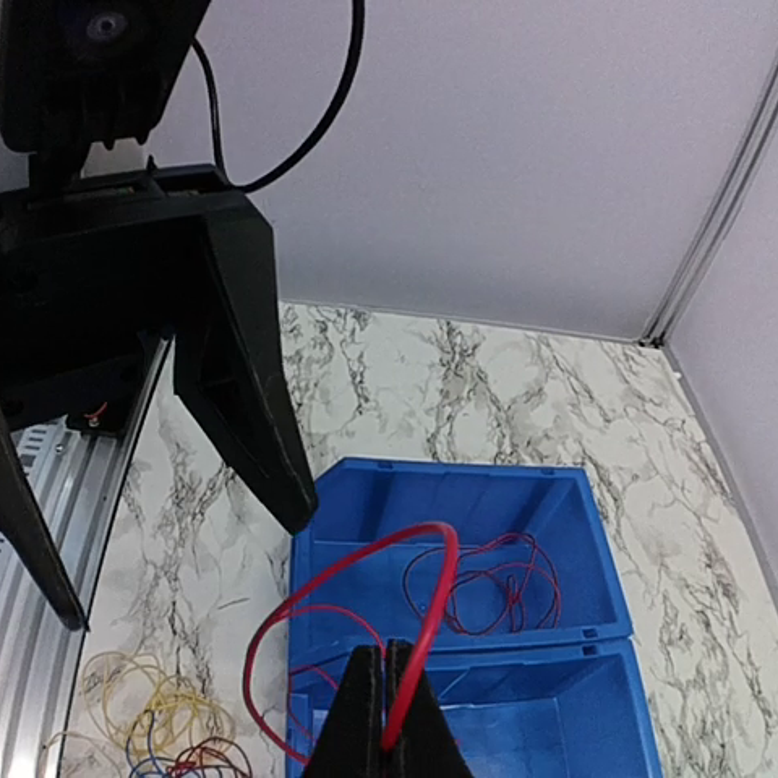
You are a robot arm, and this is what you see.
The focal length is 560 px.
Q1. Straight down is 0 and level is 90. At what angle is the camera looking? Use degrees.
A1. 46°

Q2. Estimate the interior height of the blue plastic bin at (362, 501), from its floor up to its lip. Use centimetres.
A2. 11 cm

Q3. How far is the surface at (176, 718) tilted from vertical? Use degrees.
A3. 90°

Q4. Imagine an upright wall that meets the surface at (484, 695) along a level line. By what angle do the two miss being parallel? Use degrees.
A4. 3°

